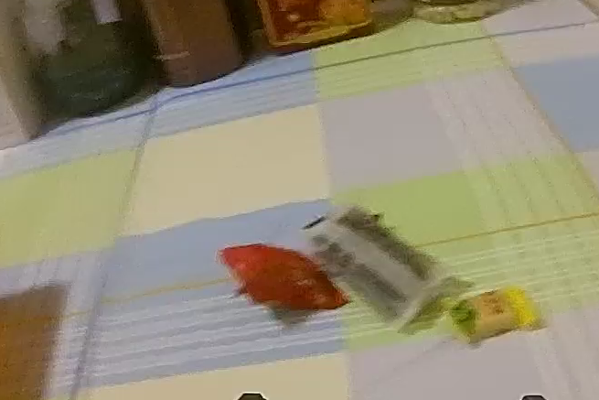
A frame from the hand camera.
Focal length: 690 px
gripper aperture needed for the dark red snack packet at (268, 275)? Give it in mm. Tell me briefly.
The real-world width of the dark red snack packet at (268, 275) is close to 33 mm.
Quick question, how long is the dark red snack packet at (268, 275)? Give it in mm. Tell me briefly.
Measured end to end, the dark red snack packet at (268, 275) is approximately 65 mm.
